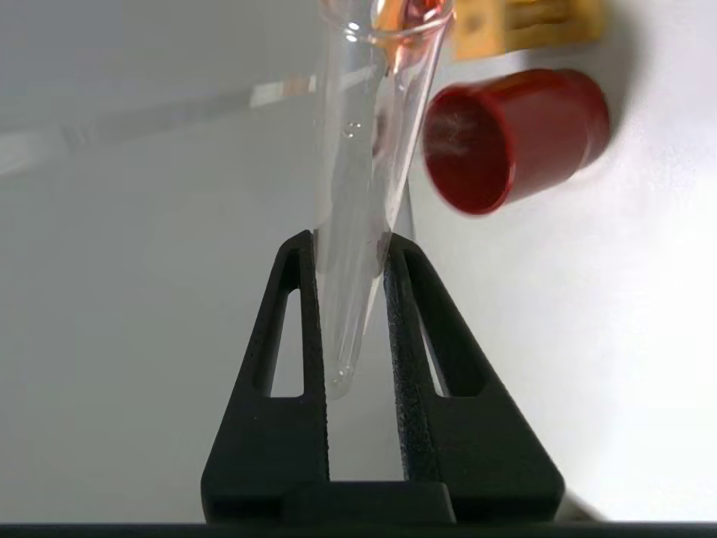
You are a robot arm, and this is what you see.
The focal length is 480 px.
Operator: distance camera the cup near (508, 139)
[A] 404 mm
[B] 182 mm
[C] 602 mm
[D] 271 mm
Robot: D
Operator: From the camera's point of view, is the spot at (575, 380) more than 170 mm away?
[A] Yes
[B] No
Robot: A
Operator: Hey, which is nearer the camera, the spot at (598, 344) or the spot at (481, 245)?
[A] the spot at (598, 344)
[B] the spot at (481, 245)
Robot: A
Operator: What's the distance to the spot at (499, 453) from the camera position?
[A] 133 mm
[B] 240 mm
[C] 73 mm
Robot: C
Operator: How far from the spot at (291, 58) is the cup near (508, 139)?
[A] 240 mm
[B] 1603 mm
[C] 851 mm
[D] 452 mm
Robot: A
